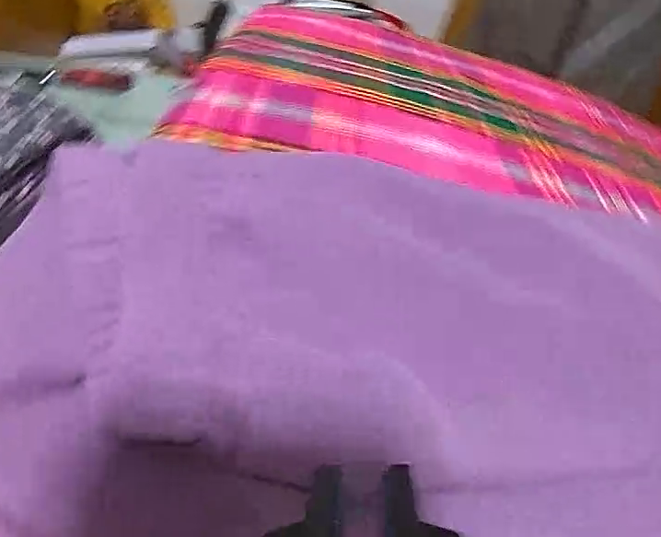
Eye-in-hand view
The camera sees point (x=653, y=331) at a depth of 23.8 cm.
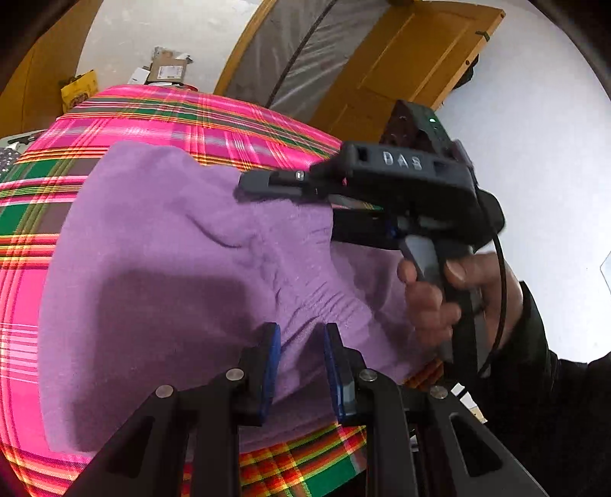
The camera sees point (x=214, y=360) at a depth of 10.4 cm.
